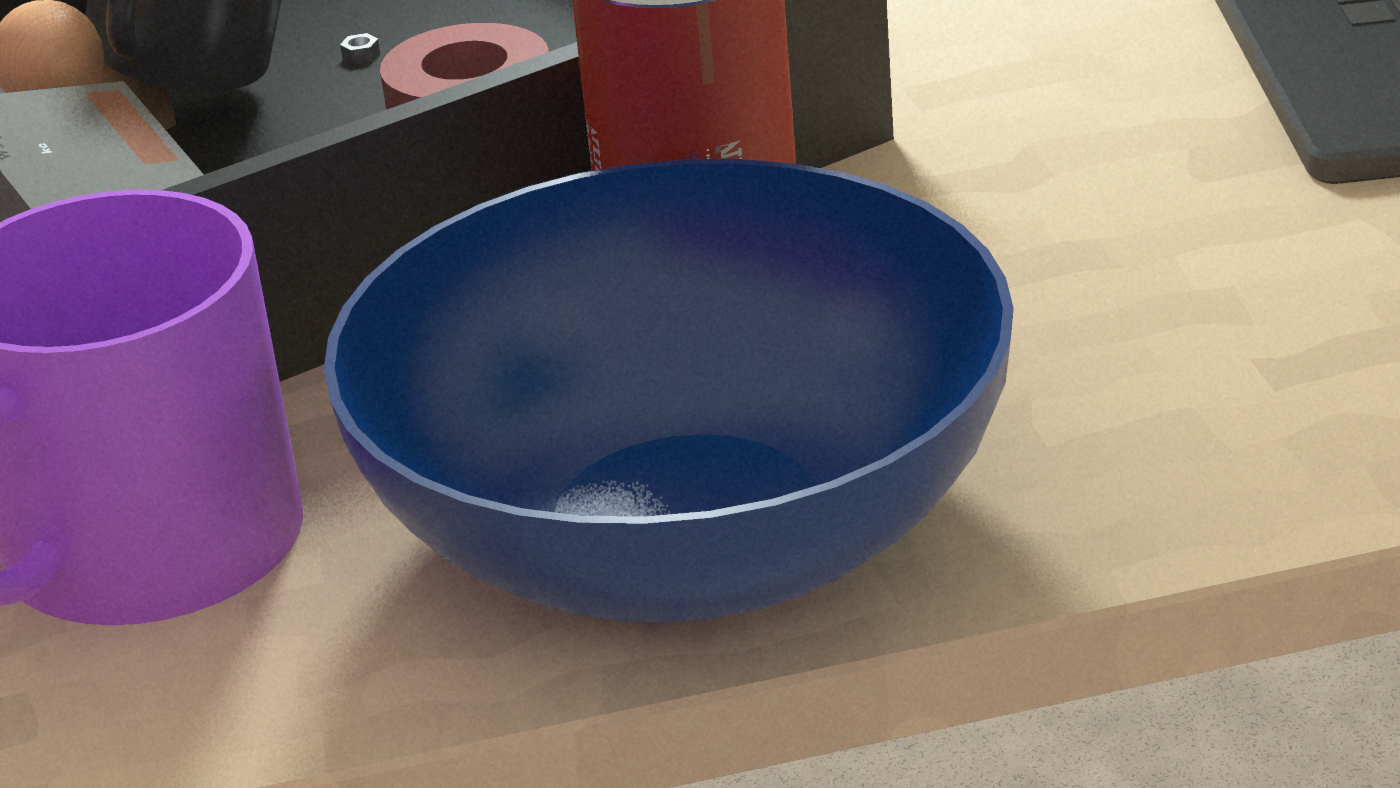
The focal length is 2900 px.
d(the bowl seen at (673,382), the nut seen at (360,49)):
28.4 cm
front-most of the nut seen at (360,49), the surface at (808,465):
The surface at (808,465)
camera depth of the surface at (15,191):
94.3 cm
